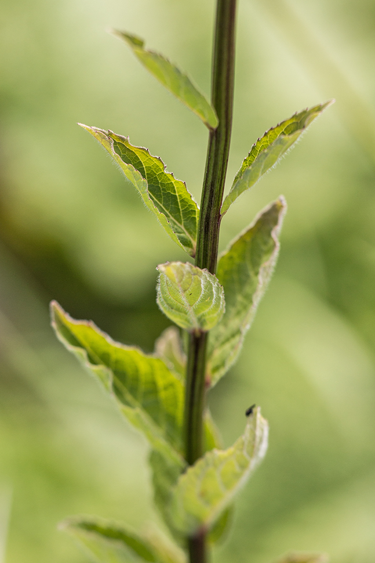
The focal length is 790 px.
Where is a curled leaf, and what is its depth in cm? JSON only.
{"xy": [189, 296], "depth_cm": 18.0}
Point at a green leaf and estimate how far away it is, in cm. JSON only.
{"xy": [243, 284], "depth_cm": 21.3}
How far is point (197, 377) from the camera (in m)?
0.199
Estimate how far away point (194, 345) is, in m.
0.197
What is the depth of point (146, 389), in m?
0.220
